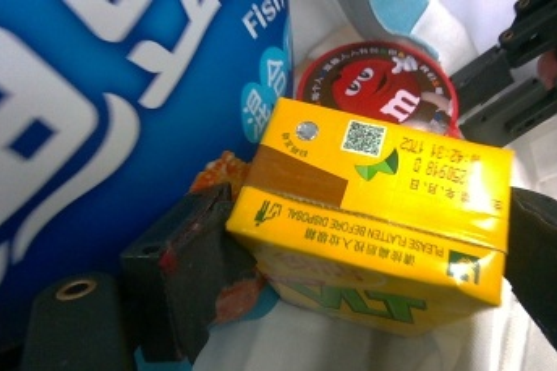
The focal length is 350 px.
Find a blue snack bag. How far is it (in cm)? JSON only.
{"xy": [138, 85], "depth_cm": 6.6}
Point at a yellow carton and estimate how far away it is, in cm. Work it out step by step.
Location: (368, 221)
Endpoints: (241, 192), (504, 254)
Span in pixels = sqrt((504 - 241)^2 + (254 - 192)^2) = 270 px
Actual span: about 5.9 cm
Distance from the camera = focal length * actual span / span in pixels = 350 * 5.9 / 270 = 7.6 cm
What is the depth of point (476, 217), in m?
0.08
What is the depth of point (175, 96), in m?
0.07
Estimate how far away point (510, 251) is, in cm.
8.6
